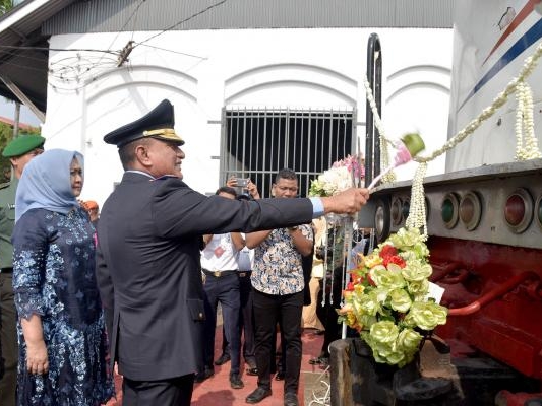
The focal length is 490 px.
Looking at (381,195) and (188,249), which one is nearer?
(188,249)

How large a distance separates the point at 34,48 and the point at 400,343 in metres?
7.92

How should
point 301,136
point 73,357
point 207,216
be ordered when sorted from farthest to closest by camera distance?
1. point 301,136
2. point 73,357
3. point 207,216

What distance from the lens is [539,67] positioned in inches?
72.5

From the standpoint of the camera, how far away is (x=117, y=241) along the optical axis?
2182mm

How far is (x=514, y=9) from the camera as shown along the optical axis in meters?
2.07

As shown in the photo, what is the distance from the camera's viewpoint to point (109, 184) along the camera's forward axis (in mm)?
7950

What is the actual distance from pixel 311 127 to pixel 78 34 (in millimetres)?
4034

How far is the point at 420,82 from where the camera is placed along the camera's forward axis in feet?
24.0

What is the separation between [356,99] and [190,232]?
5846 millimetres

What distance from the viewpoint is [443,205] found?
6.57ft

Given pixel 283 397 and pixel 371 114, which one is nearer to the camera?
pixel 371 114

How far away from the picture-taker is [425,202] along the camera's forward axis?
2168 millimetres

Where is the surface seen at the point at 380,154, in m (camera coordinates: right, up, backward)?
(0.58, 0.26, -2.62)

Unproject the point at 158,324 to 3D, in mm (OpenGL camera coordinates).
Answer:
(-500, -538, -2188)

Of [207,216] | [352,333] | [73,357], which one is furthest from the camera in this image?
[352,333]

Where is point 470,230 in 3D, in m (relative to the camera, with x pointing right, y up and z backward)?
(0.72, -0.10, -1.77)

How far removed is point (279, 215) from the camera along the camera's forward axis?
2.17 metres

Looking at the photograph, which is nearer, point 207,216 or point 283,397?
point 207,216

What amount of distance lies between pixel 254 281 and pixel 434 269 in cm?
182

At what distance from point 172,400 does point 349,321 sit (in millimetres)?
950

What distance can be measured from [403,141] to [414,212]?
0.35 metres

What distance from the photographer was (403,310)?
1.61 metres
